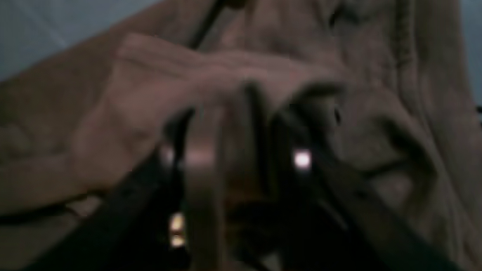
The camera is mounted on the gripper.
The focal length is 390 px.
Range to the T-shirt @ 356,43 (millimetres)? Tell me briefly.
The estimated depth of the T-shirt @ 356,43 from the camera is 188 mm.

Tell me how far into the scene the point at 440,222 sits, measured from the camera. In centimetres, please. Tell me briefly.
The estimated depth of the point at 440,222 from the camera is 15.9 cm.

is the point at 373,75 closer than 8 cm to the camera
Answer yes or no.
No

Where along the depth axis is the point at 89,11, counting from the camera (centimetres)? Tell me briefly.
From the viewpoint of this photo, the point at 89,11 is 30.4 cm away.

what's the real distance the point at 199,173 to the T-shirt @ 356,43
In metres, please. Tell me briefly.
The estimated distance from the T-shirt @ 356,43 to the point at 199,173 is 0.131 m.

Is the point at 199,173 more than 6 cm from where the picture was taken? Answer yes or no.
Yes

